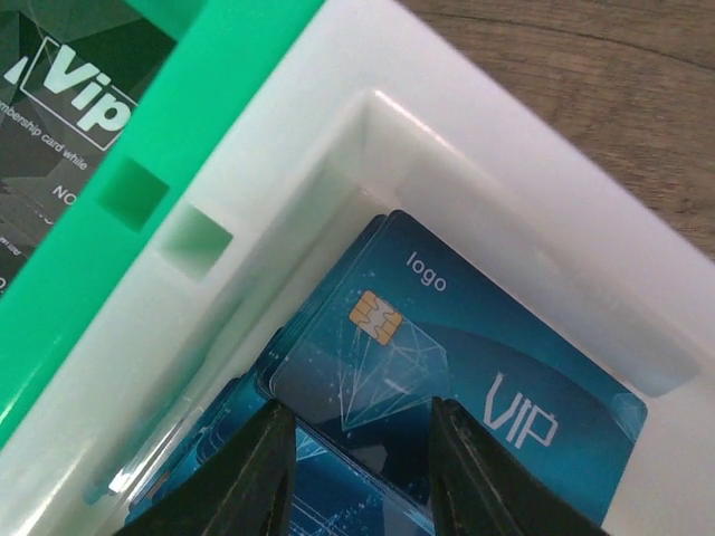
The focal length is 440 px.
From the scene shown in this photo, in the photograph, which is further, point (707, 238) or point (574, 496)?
point (707, 238)

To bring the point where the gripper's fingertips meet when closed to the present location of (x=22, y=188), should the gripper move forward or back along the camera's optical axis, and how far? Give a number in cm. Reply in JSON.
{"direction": "forward", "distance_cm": 2.5}

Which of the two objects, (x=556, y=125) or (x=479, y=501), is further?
(x=556, y=125)

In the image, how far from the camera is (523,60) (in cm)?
12.6

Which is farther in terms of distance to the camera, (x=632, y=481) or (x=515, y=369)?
(x=632, y=481)

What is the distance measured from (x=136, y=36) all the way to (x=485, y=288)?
11.5 cm

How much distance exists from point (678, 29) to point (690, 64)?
0.01m

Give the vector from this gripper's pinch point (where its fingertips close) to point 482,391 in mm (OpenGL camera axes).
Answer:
(27, 7, -1)

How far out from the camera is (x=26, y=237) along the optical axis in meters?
0.12

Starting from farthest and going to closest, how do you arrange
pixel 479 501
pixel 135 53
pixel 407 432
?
1. pixel 135 53
2. pixel 407 432
3. pixel 479 501

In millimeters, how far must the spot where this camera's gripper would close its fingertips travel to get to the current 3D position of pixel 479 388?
27

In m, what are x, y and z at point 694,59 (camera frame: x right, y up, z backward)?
(0.099, 0.061, -0.126)

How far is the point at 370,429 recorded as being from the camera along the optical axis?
3.57 inches

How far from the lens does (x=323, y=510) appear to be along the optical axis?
90 millimetres

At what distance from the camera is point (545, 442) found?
9.7 centimetres

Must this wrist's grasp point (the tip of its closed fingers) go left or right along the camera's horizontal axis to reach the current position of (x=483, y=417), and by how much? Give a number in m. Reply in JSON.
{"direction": "right", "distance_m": 0.026}

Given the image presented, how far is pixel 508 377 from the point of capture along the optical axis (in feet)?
0.32

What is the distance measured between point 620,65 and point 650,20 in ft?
0.05

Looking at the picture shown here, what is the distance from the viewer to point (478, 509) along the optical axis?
2.52 inches

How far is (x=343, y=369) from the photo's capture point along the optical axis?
0.09 m

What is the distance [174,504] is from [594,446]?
9.1 cm

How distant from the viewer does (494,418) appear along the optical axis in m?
0.10

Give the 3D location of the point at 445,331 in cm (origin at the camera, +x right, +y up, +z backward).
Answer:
(2.0, -1.4, -9.8)

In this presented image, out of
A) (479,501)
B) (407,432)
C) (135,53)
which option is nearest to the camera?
(479,501)

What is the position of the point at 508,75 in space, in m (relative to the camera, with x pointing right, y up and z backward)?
(0.045, 0.056, -0.127)

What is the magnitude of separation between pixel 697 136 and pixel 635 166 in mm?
20
